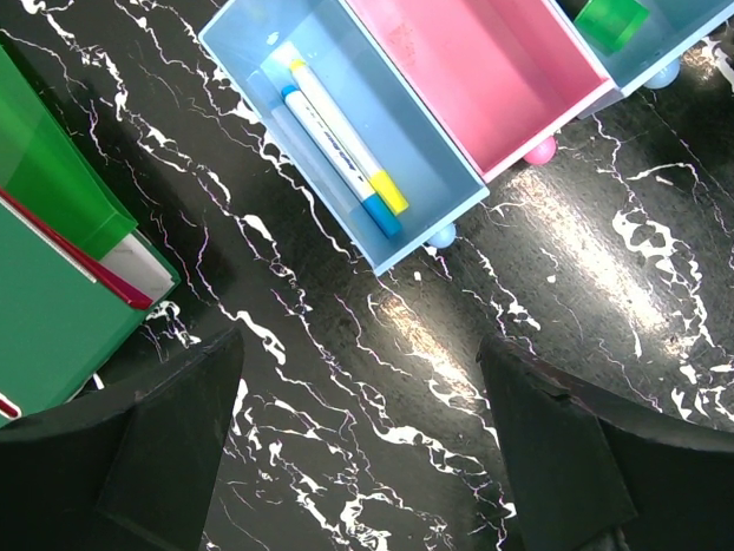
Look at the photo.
Question: Is a blue-capped marker in the frame? (yes/no)
Answer: yes

Question: Give the pixel coordinates of the pink bin. Don't guess: give "unknown" if it isn't shown.
Answer: 485,64

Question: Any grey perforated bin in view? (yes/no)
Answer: no

Question: Is a yellow-capped marker visible? (yes/no)
Answer: yes

